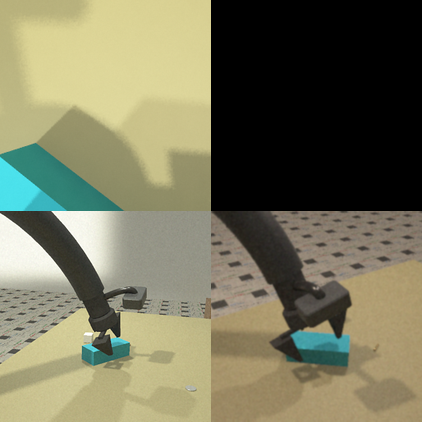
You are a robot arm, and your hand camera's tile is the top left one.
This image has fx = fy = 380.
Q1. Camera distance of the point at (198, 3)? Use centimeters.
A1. 13.4cm.

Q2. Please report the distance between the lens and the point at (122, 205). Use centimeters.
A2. 14.1cm.

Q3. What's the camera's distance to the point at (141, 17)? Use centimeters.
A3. 13.8cm.

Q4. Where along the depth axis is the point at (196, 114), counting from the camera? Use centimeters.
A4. 13.5cm.

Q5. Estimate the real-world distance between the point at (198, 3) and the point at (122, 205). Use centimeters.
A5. 7.7cm.

